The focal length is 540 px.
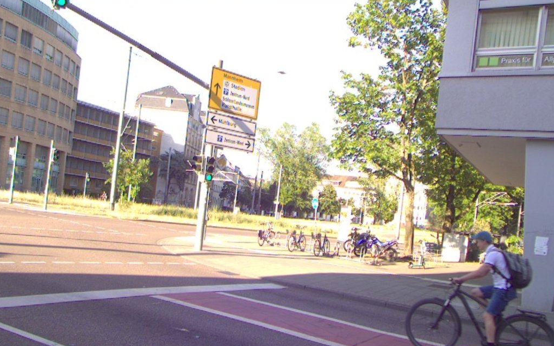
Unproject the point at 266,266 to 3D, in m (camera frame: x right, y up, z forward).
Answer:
(-0.34, -2.69, 15.83)

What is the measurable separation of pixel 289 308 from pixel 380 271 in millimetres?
11100

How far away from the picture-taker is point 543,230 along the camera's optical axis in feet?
43.5

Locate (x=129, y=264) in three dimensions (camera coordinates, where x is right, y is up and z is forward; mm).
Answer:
(-3398, -2032, 12029)

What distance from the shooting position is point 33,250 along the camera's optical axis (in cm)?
1193

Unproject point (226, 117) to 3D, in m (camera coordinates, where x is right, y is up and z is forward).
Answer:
(-1.72, 1.76, 18.13)

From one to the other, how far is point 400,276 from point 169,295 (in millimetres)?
11963

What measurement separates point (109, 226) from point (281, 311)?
53.4 feet

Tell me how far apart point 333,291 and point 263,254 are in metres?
8.60

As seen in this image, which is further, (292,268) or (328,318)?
(292,268)

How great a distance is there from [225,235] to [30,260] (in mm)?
19288

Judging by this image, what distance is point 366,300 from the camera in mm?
11905

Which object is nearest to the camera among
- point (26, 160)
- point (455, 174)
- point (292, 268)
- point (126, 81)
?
point (292, 268)

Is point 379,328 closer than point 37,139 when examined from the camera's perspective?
Yes

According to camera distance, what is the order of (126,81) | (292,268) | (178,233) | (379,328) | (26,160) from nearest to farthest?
(379,328)
(292,268)
(178,233)
(126,81)
(26,160)

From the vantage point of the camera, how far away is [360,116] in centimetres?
2852

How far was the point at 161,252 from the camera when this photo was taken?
643 inches

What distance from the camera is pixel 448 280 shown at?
19.4m

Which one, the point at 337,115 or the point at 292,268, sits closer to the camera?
the point at 292,268

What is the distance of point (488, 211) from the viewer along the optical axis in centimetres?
7036

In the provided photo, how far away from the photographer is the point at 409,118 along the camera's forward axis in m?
26.9

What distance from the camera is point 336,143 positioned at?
26.0m

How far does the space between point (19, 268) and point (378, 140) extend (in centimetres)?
2228
